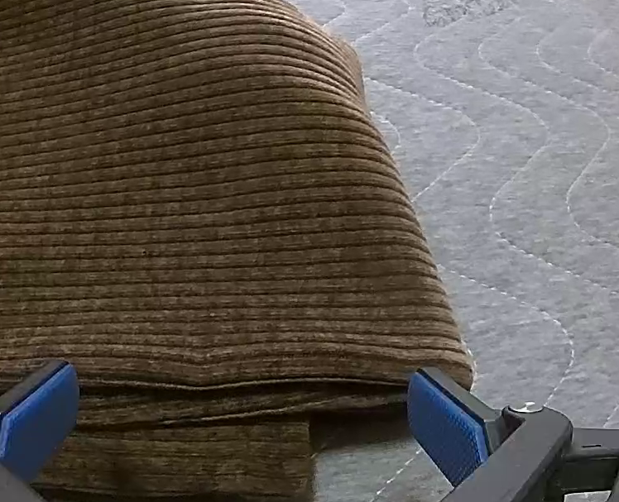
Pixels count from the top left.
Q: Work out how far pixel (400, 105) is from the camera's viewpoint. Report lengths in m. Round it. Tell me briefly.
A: About 0.38 meters from the camera.
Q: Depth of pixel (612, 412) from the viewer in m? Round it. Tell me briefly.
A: Roughly 0.26 meters from the viewpoint.
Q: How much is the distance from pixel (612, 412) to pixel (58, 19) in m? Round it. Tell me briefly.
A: I get 0.32 meters.
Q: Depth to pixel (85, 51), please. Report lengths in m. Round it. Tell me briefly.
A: Roughly 0.25 meters.
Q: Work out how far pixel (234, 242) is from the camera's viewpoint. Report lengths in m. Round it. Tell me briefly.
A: Close to 0.23 meters.
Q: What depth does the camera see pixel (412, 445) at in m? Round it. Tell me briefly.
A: 0.25 meters.
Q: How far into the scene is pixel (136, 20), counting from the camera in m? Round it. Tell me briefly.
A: 0.26 meters, roughly.
